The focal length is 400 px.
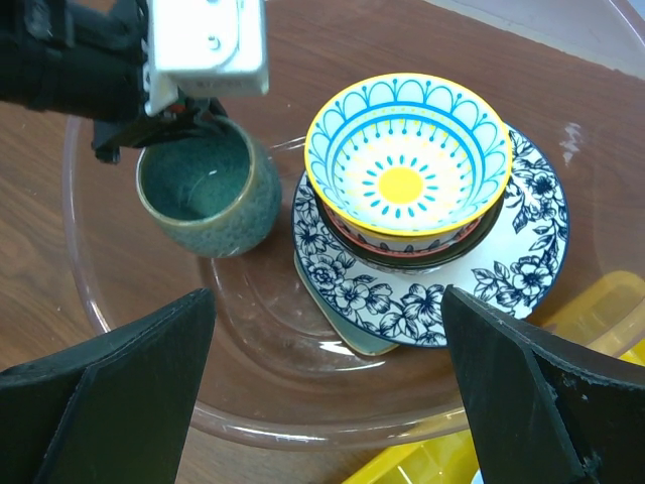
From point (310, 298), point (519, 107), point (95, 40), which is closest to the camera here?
point (95, 40)

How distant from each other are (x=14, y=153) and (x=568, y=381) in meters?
0.607

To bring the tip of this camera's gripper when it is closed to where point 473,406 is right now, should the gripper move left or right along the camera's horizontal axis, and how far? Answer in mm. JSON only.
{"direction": "right", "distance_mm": 44}

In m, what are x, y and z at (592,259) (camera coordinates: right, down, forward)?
(0.251, 0.011, 0.376)

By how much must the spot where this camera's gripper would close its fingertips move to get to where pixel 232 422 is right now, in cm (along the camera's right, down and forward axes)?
(-5.0, 7.4, 5.7)

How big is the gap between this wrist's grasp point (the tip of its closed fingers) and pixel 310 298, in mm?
239

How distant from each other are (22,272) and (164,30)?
0.394 metres

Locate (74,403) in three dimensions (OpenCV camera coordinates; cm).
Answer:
(-4.6, 2.8, 6.9)

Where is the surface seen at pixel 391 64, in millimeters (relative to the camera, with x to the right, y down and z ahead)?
(73, -220, 472)

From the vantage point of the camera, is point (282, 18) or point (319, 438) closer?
point (319, 438)

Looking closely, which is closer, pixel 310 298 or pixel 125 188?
pixel 310 298

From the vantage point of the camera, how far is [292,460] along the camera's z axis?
342 millimetres

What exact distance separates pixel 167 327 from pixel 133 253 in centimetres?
35.3

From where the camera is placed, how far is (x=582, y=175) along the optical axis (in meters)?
0.405

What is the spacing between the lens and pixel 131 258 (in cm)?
41.8

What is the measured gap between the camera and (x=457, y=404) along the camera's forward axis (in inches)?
8.36

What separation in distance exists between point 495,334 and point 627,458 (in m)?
0.043

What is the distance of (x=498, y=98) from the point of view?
0.444 m

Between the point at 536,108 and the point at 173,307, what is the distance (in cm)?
45.3

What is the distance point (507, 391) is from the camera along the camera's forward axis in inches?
3.72

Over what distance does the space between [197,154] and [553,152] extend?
1.180 feet

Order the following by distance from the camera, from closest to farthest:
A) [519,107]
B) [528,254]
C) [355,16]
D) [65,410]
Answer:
[65,410] < [528,254] < [519,107] < [355,16]

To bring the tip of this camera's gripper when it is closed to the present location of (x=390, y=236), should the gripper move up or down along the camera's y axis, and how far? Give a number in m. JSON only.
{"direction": "up", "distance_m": 0.025}

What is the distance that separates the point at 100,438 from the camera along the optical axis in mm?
77

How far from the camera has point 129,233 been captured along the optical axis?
1.404ft

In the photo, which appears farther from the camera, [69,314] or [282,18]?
[282,18]

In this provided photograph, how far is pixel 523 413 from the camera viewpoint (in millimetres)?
87
